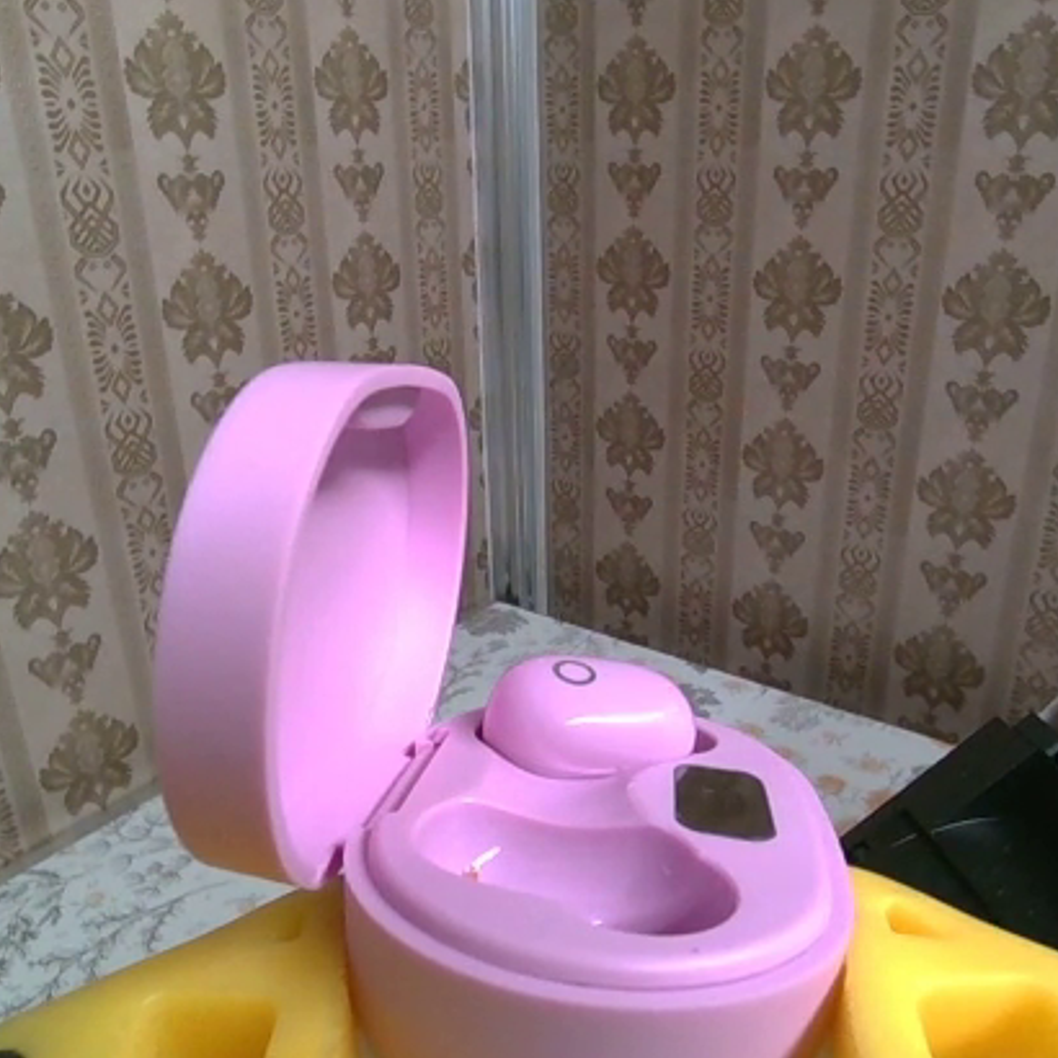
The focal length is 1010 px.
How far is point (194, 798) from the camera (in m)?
0.06
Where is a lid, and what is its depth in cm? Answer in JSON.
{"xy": [274, 522], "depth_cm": 6.0}
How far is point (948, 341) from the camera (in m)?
0.68
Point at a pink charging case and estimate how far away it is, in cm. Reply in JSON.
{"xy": [620, 1015], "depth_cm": 6.0}
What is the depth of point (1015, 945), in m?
0.08
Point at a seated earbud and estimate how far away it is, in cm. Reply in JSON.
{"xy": [561, 716], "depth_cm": 9.3}
